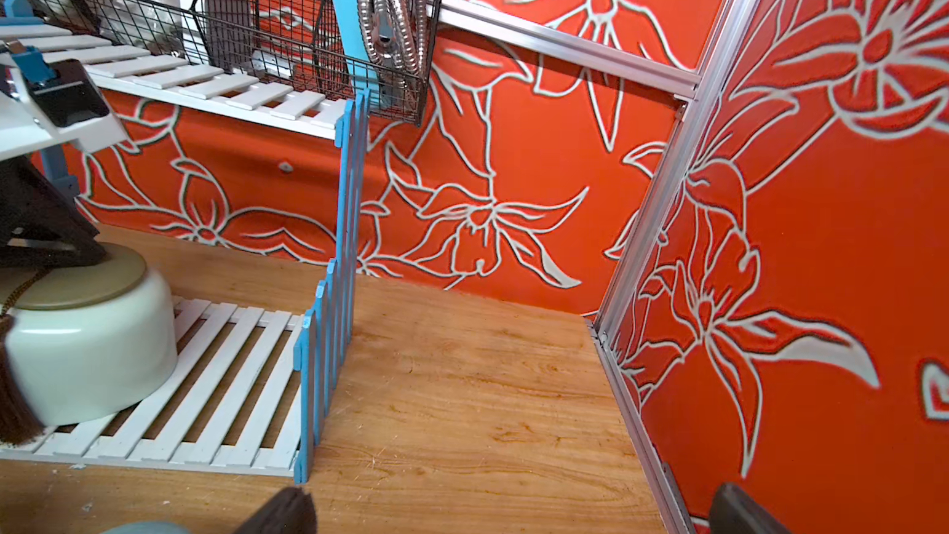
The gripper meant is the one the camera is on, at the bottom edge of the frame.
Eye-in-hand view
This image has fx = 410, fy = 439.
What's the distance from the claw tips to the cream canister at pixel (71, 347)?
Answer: 41.6 centimeters
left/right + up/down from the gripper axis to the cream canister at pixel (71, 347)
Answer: 34.8 centimeters to the left and 10.8 centimeters down
